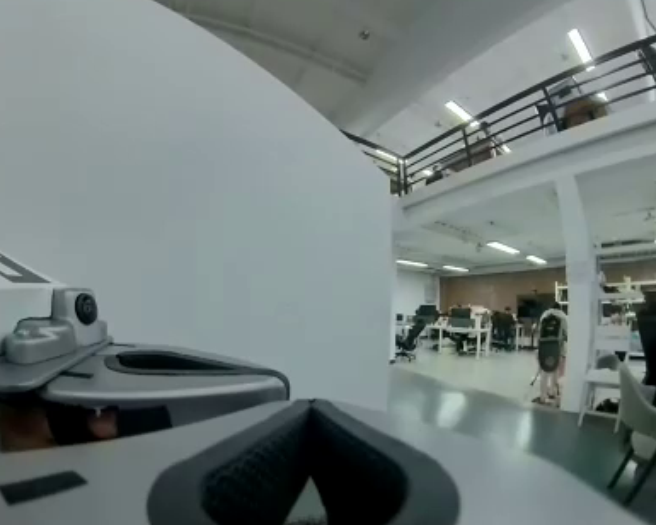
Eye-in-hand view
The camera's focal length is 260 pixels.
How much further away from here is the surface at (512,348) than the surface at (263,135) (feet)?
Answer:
Estimated 15.2 feet.
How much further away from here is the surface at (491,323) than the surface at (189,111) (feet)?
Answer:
Estimated 16.7 feet.
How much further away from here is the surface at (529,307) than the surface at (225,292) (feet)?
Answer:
Estimated 16.0 feet.
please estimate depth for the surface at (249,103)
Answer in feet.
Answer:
4.4 feet from the camera.
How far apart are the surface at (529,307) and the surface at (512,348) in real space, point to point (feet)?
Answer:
It's about 4.0 feet.
